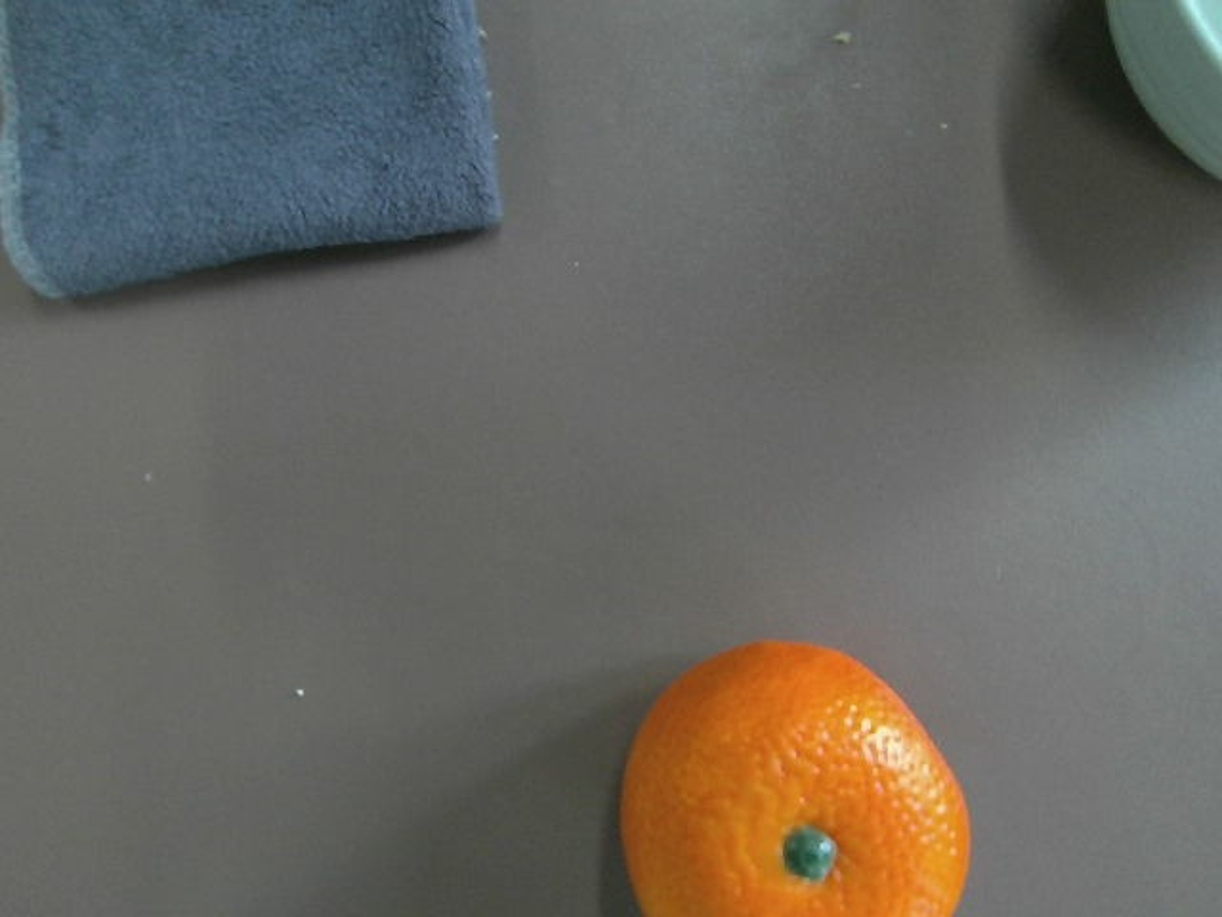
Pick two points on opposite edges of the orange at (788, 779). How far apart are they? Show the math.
Physical span: about 6.7 cm
Opposite edges: (625, 779), (955, 779)
Span in the image = 955 - 625 = 330 px
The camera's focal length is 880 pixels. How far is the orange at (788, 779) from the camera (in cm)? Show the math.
Distance from the camera = focal length * physical span / span in the image = 880 * 6.7 / 330 = 17.9 cm
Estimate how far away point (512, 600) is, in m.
0.226
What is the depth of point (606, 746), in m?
0.222
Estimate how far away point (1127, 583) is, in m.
0.223
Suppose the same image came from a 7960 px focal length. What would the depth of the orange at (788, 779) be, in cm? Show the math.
Distance from the camera = focal length * physical span / span in the image = 7960 * 6.7 / 330 = 161.6 cm
